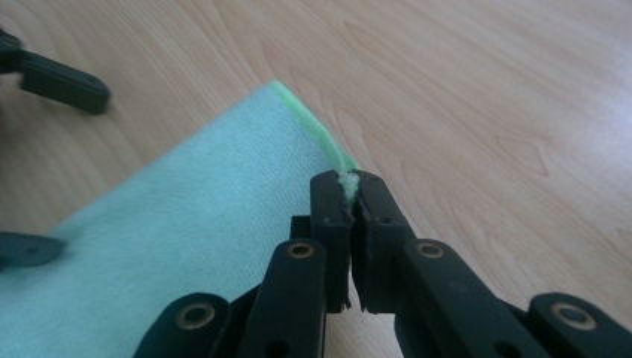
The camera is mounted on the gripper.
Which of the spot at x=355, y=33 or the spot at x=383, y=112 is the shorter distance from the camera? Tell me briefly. Closer: the spot at x=383, y=112
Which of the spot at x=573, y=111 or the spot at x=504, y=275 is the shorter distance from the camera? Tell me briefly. Closer: the spot at x=504, y=275
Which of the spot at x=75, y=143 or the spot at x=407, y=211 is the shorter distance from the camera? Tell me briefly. Closer: the spot at x=407, y=211
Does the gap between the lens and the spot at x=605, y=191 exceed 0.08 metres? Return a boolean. true
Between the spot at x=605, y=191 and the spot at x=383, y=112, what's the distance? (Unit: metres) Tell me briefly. roughly 0.119 metres
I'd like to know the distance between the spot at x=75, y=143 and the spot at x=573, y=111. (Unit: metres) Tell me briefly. roughly 0.289 metres
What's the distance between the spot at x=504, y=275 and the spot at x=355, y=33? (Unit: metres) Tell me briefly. Estimated: 0.171 metres.
